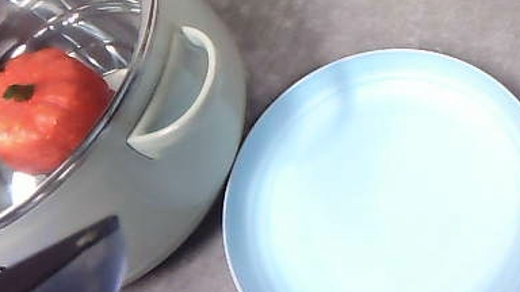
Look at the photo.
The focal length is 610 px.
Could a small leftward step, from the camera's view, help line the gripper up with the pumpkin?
yes
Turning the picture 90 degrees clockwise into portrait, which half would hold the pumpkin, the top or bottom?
top
